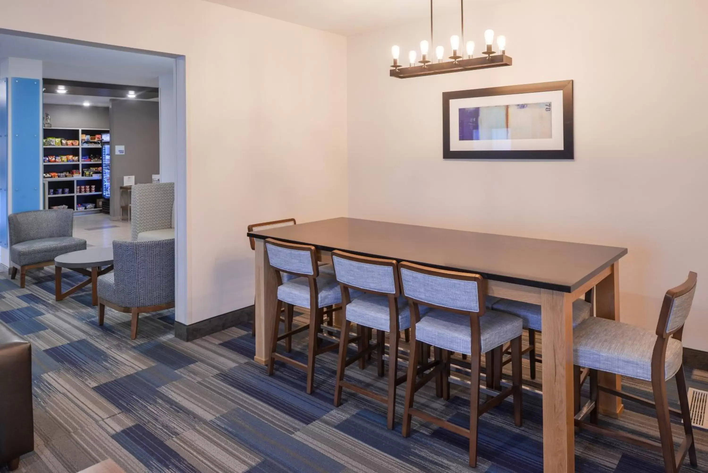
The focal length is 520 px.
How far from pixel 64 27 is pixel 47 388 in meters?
2.22

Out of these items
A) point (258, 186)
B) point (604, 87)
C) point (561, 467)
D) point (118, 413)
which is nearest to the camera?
point (561, 467)

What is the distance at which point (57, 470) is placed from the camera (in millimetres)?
2371

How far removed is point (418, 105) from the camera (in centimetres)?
460

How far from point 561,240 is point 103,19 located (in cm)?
357

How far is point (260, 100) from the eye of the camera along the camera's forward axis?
14.3 feet

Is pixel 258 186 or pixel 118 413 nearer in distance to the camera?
pixel 118 413

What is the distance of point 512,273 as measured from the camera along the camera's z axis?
2.28m

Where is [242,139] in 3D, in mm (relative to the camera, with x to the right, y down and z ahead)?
(-916, -800, 4254)

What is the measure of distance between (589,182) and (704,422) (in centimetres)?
169

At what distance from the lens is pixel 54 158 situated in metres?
11.6

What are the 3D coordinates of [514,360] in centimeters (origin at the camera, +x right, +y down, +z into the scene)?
(84, 65, 270)

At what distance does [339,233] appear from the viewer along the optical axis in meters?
3.42

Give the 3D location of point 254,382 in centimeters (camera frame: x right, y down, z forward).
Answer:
(-64, 93, 329)

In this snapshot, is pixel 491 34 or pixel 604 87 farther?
pixel 604 87

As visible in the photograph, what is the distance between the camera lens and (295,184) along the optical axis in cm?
478

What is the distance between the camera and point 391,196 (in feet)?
16.1

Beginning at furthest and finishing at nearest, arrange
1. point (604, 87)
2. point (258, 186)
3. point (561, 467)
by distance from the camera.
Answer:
point (258, 186) → point (604, 87) → point (561, 467)

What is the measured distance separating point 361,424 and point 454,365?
0.75 metres

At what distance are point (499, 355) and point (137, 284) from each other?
278 centimetres

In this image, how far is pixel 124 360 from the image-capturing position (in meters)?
3.63

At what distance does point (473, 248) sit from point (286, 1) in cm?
241
